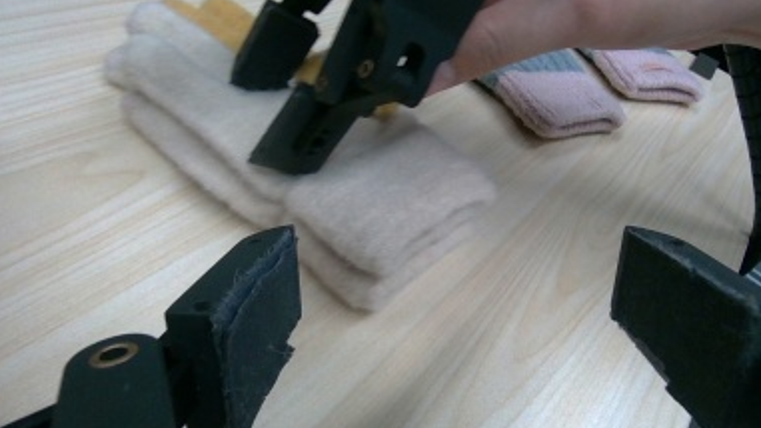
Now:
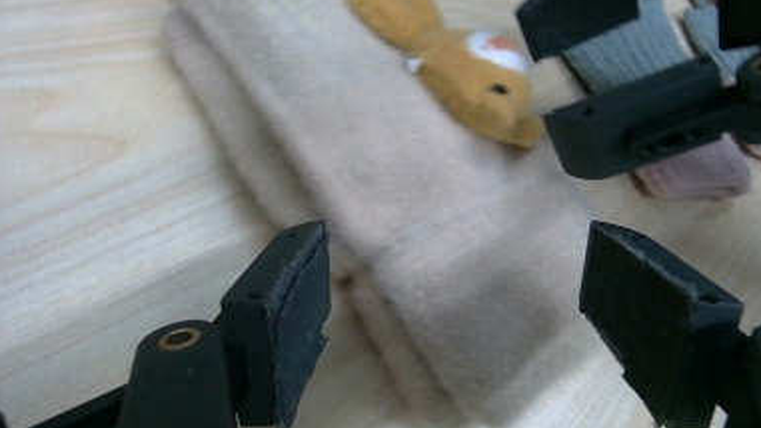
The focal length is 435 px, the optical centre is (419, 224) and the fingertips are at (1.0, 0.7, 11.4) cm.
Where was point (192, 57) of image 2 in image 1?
[144, 115]
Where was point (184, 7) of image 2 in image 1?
[132, 85]
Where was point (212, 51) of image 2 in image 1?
[156, 106]
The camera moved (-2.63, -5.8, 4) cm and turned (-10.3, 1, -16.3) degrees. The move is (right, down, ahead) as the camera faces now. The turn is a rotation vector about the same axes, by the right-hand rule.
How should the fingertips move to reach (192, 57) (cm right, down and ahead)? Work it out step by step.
Same point in image 1: (144, 115)
Lens distortion: small
Without the rotation = (144, 115) rotated by (10.3, -1, 16.3) degrees = (167, -57)
Disparity in y = -57 - 57 = -114 px
Pixels from centre = -57 - 224 = -281 px
Depth = (focal length * move down - pixels from centre * move ahead) / disparity = (435 * (-5.8) - (-281) * 4) / (-114) = (-2523 - (-1124)) / (-114) = -1399 / (-114) = 12.3 cm
Right of the camera = (x - centre x) * depth / focal length = (192 - 419) * 12.3 / 435 = -6.4 cm
Down from the camera = (y - centre y) * depth / focal length = (57 - 224) * 12.3 / 435 = -4.7 cm
Offset = (right, down, depth) - fingertips = (-6.4, -4.7, 12.3) - (1.0, 0.7, 11.4) = (-7.4, -5.4, 0.9) cm
Is that point where the fingertips would close? no
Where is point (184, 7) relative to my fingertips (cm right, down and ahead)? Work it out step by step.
Same point in image 1: (132, 85)
Lens distortion: small
Without the rotation = (132, 85) rotated by (10.3, -1, 16.3) degrees = (160, -97)
Disparity in y = -97 - 7 = -104 px
Pixels from centre = -97 - 224 = -321 px
Depth = (focal length * move down - pixels from centre * move ahead) / disparity = (435 * (-5.8) - (-321) * 4) / (-104) = (-2523 - (-1284)) / (-104) = -1239 / (-104) = 11.9 cm
Right of the camera = (x - centre x) * depth / focal length = (184 - 419) * 11.9 / 435 = -6.4 cm
Down from the camera = (y - centre y) * depth / focal length = (7 - 224) * 11.9 / 435 = -5.9 cm
Offset = (right, down, depth) - fingertips = (-6.4, -5.9, 11.9) - (1.0, 0.7, 11.4) = (-7.4, -6.6, 0.5) cm
Is that point where the fingertips would close? no
